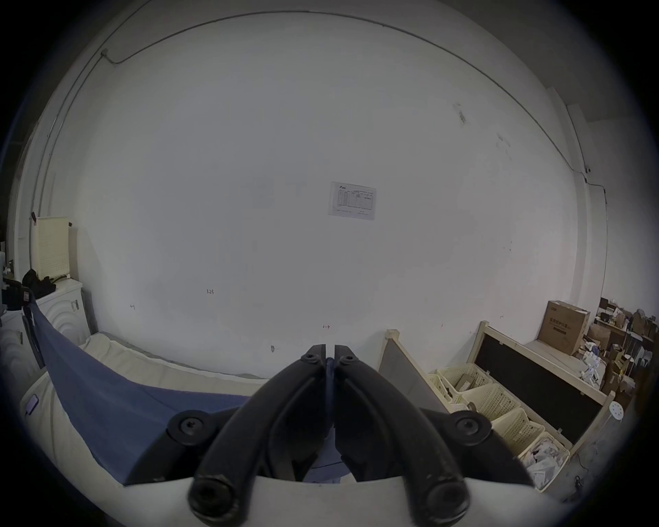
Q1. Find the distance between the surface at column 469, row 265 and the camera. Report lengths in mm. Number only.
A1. 1038

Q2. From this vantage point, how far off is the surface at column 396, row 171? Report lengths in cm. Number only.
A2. 90.2

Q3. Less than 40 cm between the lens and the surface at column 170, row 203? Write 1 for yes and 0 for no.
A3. 0

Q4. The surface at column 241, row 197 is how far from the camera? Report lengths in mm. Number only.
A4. 822

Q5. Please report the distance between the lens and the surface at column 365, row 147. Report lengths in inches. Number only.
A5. 34.0

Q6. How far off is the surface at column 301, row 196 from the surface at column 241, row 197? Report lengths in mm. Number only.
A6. 282

